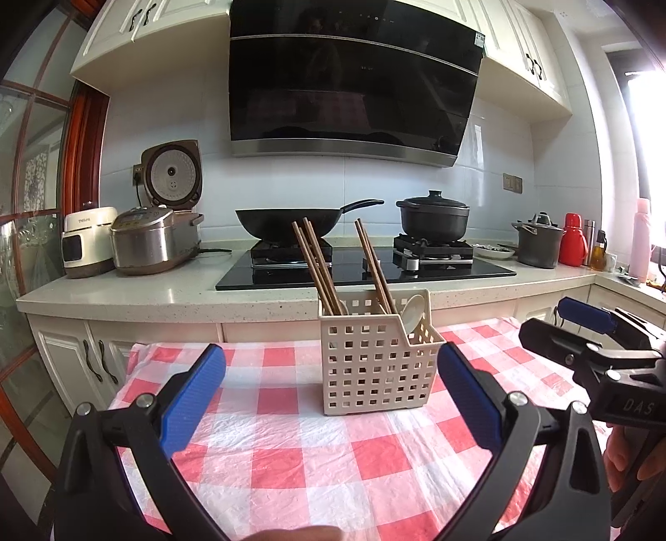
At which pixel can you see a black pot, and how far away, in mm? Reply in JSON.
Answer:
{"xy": [433, 216], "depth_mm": 706}

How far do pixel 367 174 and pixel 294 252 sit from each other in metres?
0.550

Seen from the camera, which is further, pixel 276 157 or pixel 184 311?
pixel 276 157

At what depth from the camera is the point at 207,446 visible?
0.748 ft

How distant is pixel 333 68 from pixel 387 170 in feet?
1.630

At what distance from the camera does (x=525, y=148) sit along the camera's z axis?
1097 mm

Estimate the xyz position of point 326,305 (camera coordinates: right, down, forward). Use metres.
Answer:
(-0.006, 0.037, 0.303)

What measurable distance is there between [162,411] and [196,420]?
20mm

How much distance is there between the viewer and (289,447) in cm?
24.6

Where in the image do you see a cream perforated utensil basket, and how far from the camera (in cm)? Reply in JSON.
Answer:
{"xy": [375, 371], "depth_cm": 28.5}

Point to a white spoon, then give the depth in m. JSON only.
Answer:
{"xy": [414, 312], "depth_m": 0.344}

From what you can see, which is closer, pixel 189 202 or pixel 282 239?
pixel 282 239

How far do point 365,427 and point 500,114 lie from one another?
1612 millimetres

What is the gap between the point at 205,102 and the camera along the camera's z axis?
0.808m

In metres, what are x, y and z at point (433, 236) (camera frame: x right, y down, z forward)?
(0.307, -0.115, 0.733)

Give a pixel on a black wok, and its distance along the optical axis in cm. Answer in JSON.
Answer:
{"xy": [283, 220], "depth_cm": 62.1}

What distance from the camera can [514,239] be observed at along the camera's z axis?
1.235m

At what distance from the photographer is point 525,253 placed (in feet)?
2.556

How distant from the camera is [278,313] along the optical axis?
451 millimetres

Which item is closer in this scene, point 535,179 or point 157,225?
point 157,225

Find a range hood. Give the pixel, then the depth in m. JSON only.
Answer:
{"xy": [354, 83], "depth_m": 0.699}

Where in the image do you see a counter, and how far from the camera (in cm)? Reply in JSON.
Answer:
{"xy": [125, 291], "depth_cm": 47.5}

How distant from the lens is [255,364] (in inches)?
16.16
